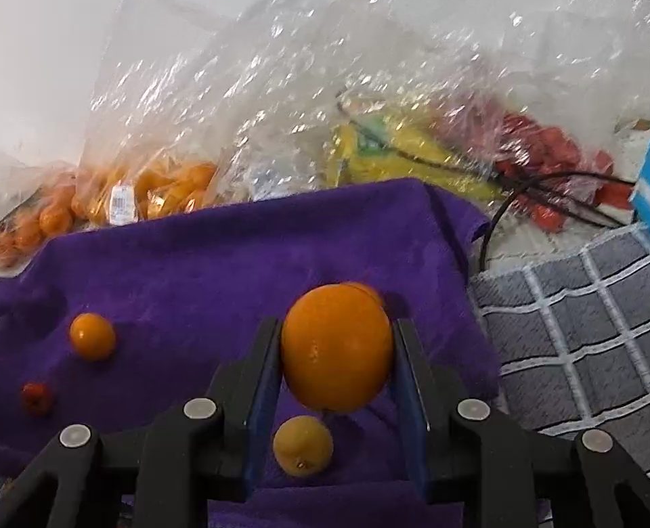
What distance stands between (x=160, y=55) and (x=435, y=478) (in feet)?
1.203

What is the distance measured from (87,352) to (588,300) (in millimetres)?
313

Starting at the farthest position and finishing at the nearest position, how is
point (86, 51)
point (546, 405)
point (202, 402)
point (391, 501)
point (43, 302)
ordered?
point (86, 51) → point (43, 302) → point (546, 405) → point (391, 501) → point (202, 402)

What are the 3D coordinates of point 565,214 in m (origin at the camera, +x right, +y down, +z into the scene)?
(0.162, -0.031, 0.247)

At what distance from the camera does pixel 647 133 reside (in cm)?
32.6

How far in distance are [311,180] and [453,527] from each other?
24.7 centimetres

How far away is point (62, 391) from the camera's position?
0.778 feet

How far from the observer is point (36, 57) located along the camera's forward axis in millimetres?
353

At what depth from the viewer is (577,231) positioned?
0.243 m

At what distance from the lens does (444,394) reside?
0.086 meters

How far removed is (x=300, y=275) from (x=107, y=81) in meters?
0.256

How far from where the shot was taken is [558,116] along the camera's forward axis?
0.278 m

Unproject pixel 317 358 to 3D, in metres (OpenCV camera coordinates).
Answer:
(-0.002, 0.024, 0.103)

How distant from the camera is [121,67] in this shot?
0.311 meters

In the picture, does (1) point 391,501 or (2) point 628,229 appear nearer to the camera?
(1) point 391,501

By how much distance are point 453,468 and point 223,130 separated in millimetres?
339

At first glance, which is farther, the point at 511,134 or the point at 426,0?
the point at 511,134

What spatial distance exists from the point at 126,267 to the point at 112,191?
0.108m

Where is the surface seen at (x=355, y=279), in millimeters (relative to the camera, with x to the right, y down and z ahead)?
(19, 10, 258)

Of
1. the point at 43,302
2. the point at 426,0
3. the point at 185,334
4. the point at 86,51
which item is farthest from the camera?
the point at 86,51

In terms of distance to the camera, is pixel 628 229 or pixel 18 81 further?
pixel 18 81

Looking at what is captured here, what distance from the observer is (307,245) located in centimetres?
29.2

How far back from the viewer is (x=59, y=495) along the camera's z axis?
53 millimetres
